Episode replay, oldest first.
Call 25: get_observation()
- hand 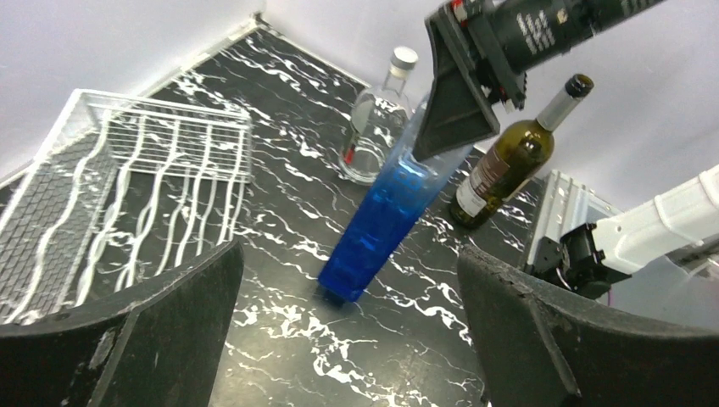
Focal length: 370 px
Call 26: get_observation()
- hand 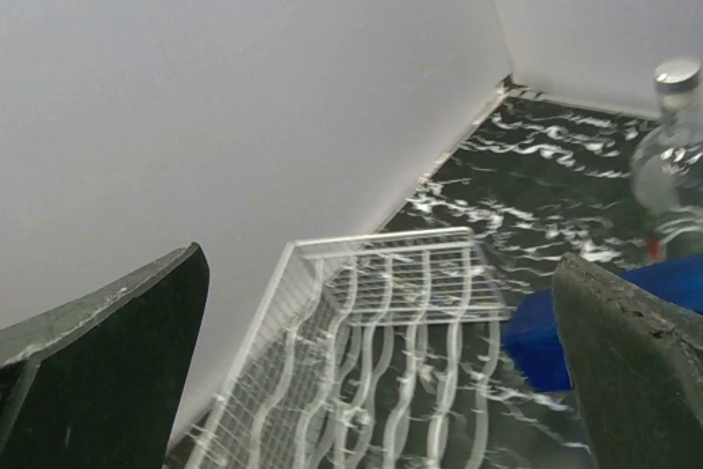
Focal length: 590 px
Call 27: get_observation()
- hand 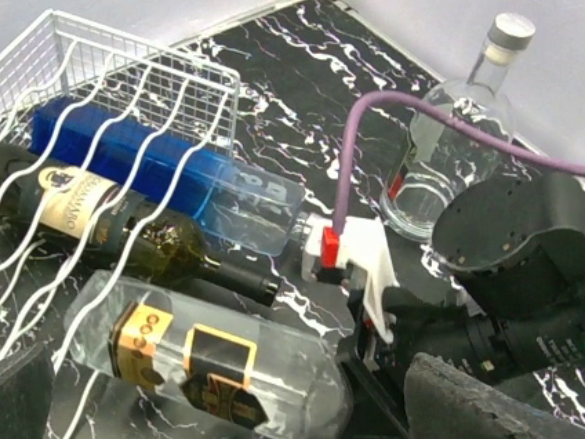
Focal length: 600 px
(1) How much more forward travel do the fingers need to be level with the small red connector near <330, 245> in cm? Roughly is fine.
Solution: 15
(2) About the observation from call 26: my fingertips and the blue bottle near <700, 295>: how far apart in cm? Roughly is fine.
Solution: 29
